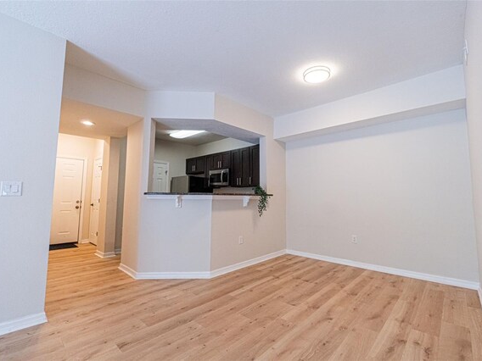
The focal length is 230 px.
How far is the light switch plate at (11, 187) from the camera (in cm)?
186.7
